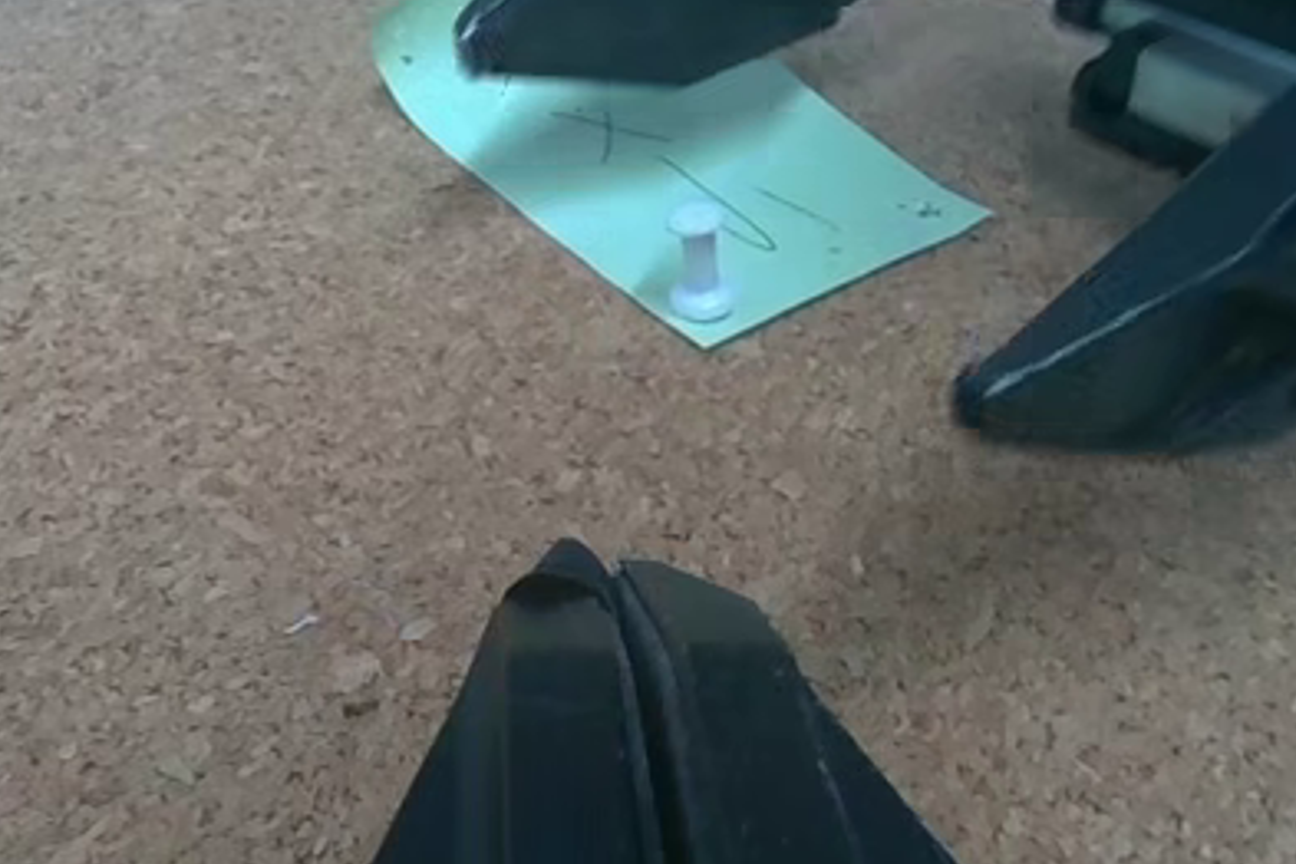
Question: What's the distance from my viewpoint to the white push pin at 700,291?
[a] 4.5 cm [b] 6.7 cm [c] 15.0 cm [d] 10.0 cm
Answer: c

